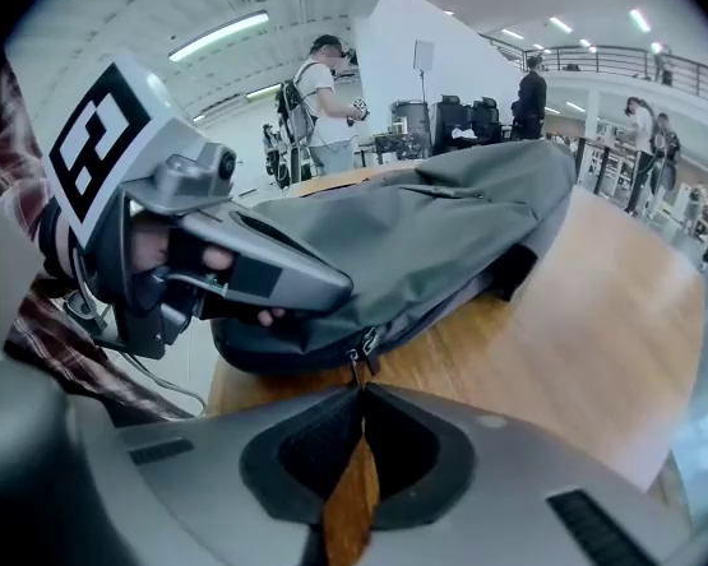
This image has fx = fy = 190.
Q: Is point [473, 133] nearer to the camera than point [260, 352], or the other way round?
A: Point [260, 352].
Q: What's the depth of point [507, 328] in this frame? No need to be exact. Don't use digits.
A: Thirteen centimetres.
Q: Tell me: point [259, 339] or point [323, 416], which is nearer the camera?
A: Point [323, 416].
Q: Give the depth of point [285, 291] relative to the camera. No need to be exact. Don't use digits.
A: Ten centimetres.
